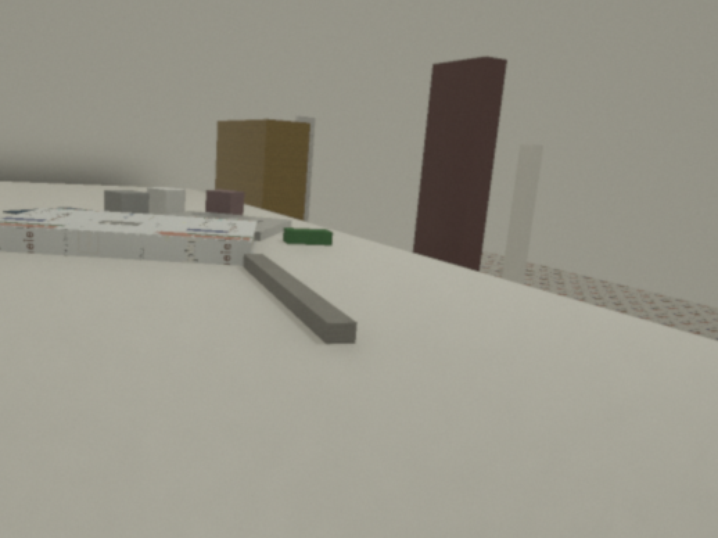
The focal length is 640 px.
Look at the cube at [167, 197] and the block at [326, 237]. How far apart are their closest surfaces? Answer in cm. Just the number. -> 22.9
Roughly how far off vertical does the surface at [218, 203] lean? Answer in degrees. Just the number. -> 0
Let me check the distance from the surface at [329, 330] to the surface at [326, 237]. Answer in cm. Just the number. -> 38.8
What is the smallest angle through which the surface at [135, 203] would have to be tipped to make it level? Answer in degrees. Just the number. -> 90
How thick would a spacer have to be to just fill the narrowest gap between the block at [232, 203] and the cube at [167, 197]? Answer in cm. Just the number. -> 3.2
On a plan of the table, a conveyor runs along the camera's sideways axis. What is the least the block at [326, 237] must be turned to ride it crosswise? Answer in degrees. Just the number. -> 72
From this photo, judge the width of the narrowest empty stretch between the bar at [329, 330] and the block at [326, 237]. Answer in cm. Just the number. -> 15.7
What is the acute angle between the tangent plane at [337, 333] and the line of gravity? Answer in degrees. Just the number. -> 0
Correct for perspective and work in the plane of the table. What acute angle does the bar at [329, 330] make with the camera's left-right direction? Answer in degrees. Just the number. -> 68
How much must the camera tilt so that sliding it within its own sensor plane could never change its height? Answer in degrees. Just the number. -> 80
